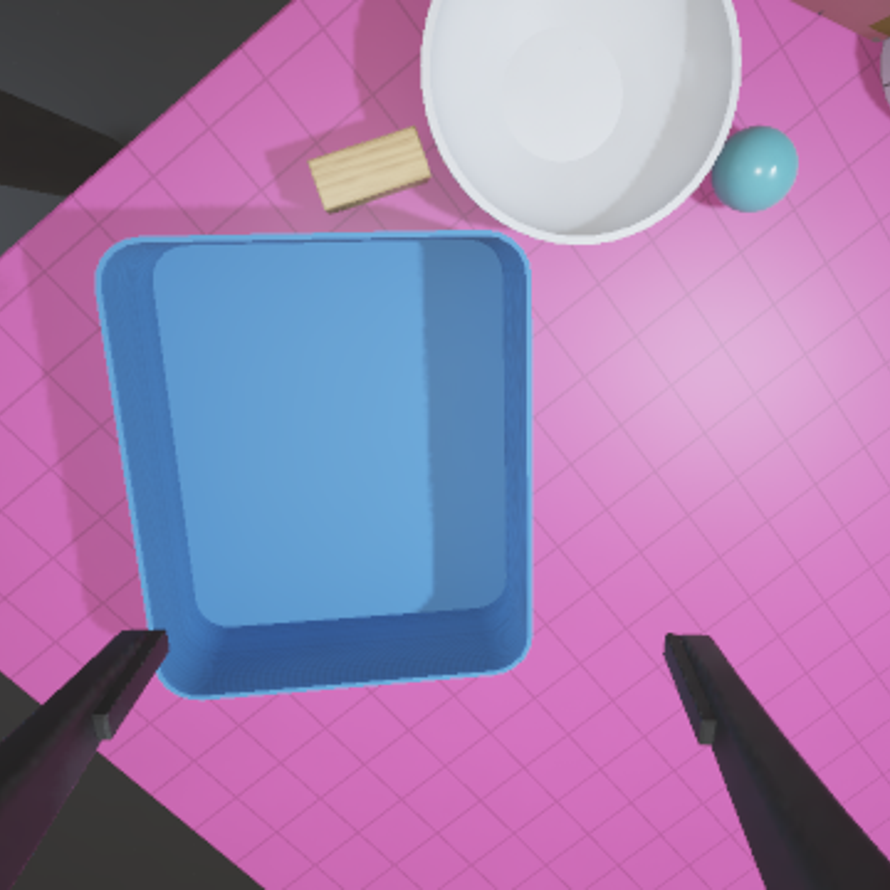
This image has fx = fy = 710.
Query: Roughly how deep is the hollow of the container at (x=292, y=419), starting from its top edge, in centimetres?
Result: 7.0
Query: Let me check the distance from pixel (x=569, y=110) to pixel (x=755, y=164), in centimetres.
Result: 9.8
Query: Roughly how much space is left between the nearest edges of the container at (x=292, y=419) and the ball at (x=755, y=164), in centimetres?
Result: 11.4
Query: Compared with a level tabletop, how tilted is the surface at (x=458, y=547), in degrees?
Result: 0
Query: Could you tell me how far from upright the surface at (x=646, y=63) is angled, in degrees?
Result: 60
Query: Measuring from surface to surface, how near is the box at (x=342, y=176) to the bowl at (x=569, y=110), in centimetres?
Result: 0.7
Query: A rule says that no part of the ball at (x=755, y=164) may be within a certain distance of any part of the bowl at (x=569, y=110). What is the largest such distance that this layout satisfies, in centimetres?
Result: 1.3
